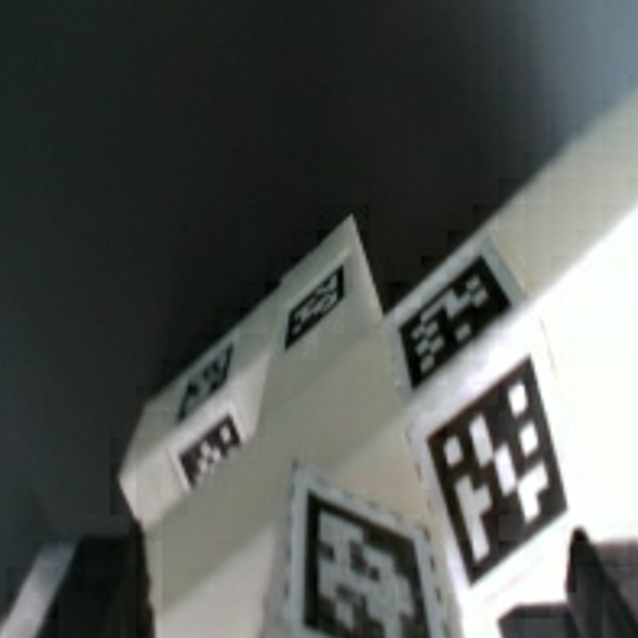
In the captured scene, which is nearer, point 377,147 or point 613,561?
point 613,561

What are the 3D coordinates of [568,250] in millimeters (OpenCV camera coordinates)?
(44, -7, 91)

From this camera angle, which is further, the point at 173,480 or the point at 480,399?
the point at 173,480

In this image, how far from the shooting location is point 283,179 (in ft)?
0.611

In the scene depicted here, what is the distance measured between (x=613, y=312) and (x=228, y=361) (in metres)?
0.124

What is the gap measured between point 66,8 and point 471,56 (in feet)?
0.460

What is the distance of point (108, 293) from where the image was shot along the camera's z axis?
19.5cm

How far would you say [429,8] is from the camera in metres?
0.175

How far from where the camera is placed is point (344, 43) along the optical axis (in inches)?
6.97

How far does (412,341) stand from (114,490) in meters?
0.152

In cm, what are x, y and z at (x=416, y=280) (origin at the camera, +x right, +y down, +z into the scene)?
(3.7, -0.8, 19.3)

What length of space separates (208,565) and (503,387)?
2.27 inches

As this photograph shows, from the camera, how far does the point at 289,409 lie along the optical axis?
0.385 feet

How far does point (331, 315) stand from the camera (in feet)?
0.468

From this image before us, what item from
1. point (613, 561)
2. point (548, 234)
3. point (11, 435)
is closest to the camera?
point (613, 561)

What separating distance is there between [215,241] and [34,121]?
68mm

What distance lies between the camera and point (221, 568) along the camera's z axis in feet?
0.315

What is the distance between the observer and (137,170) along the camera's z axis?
18.6 centimetres

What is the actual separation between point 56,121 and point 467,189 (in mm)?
149

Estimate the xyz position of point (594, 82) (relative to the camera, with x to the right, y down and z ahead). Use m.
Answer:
(0.096, -0.047, 0.178)

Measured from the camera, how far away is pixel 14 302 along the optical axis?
0.196 metres

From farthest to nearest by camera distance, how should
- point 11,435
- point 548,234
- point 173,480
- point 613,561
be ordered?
1. point 11,435
2. point 173,480
3. point 548,234
4. point 613,561

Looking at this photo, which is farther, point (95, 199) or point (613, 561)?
point (95, 199)
